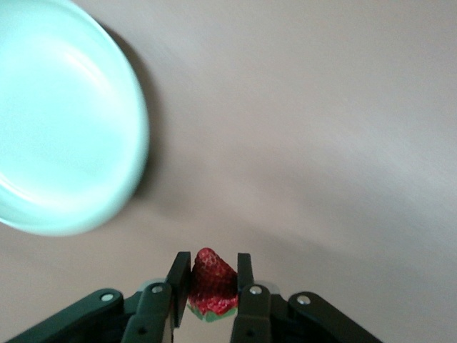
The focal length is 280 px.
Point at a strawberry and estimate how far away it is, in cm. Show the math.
Position in the image: (213, 294)
Edge pixels: (213, 250), (213, 319)
Size in pixels = 319 - 250 = 69 px
Actual size ≈ 3.7 cm
Depth = focal length * actual size / size in pixels = 280 * 3.7 / 69 = 15.0 cm
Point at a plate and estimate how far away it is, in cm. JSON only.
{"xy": [75, 128], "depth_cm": 24.5}
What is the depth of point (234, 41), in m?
0.224
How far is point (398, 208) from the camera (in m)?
0.244
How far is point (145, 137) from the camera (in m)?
0.228
